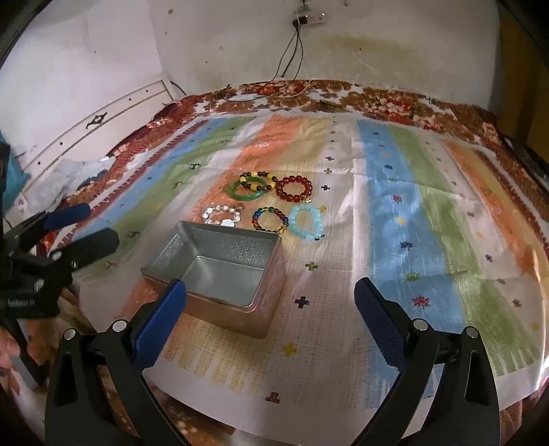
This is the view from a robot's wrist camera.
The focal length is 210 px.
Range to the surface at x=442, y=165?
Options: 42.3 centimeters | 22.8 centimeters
42.3 centimeters

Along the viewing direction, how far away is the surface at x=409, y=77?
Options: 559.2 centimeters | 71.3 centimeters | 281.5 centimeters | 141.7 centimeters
71.3 centimeters

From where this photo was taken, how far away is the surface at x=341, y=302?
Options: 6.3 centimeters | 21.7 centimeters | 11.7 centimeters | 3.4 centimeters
21.7 centimeters

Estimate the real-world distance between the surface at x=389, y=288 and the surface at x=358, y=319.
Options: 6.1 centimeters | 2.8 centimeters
6.1 centimeters

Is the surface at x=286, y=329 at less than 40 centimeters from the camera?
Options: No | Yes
Yes

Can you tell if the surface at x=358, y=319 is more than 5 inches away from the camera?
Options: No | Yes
Yes

